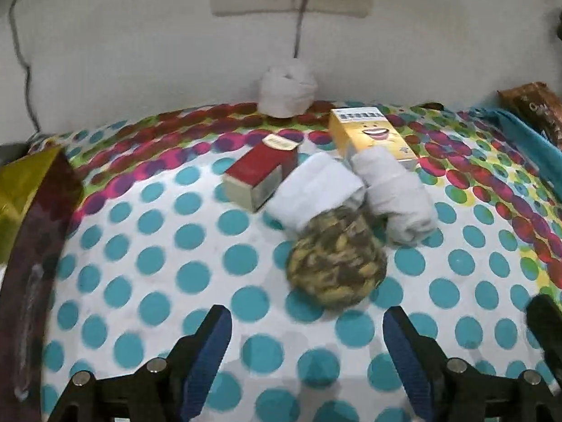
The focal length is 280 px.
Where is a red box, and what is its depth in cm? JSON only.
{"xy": [261, 177], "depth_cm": 19.3}
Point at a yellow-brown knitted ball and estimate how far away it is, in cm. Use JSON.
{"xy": [337, 261], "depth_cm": 13.5}
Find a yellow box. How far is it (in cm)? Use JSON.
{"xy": [368, 136], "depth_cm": 22.8}
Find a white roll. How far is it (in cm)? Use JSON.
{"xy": [287, 91], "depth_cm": 25.8}
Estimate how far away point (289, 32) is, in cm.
25.0
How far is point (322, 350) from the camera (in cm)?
15.2
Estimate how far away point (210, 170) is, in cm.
23.5
